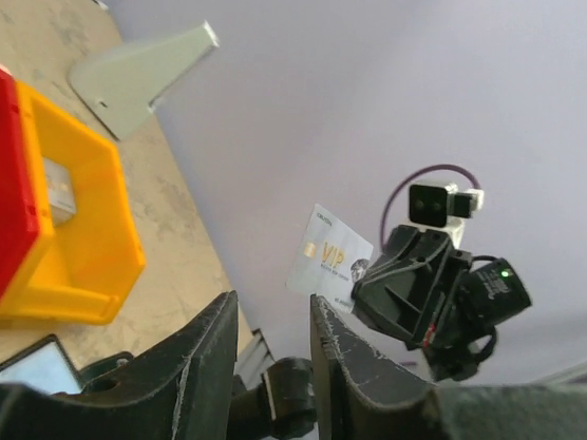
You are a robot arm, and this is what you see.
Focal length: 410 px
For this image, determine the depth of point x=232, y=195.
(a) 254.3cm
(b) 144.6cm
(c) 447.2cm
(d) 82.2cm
(d) 82.2cm
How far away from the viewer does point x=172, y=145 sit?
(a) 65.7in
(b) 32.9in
(b) 32.9in
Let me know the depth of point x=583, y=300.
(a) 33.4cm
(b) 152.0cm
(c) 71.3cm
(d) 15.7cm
(c) 71.3cm
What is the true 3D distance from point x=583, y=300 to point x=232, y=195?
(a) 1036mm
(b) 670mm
(b) 670mm
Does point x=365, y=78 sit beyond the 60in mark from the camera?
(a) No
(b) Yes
(a) No
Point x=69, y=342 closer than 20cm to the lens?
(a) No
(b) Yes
(a) No
